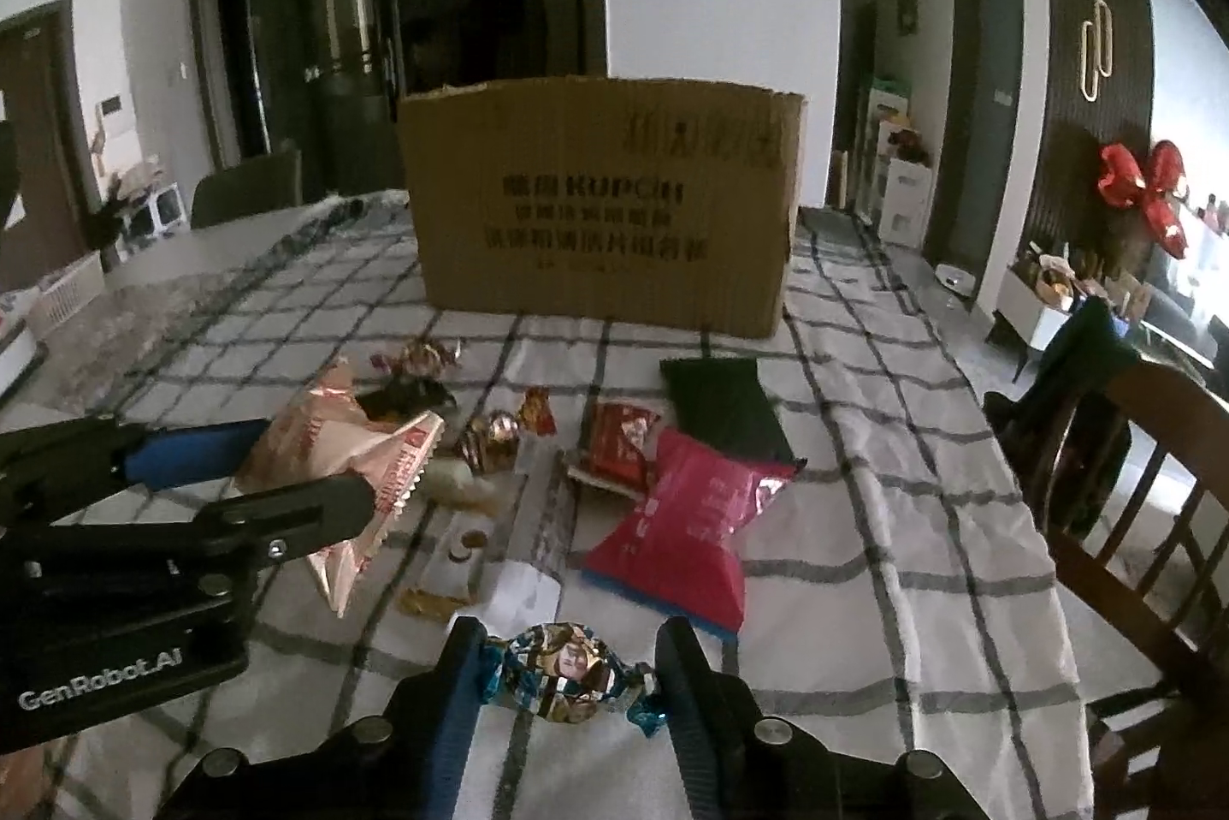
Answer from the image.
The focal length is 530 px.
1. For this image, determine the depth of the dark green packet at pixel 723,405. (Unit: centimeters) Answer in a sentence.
The dark green packet at pixel 723,405 has a depth from the camera of 23.5 centimeters.
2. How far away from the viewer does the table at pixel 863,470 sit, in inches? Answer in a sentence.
The table at pixel 863,470 has a depth from the camera of 8.0 inches.
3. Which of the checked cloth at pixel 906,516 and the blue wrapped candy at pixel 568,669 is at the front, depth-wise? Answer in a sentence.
From the camera's viewpoint, the closer of the checked cloth at pixel 906,516 and the blue wrapped candy at pixel 568,669 is the blue wrapped candy.
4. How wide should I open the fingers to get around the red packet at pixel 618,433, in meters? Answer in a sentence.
To grasp the red packet at pixel 618,433, the gripper must open about 0.023 meters.
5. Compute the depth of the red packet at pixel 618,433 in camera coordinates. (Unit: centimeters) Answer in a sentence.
The camera sees the red packet at pixel 618,433 at a depth of 21.0 centimeters.
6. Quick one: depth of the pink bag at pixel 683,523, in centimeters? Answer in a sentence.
The pink bag at pixel 683,523 sits 16.9 centimeters from the camera.
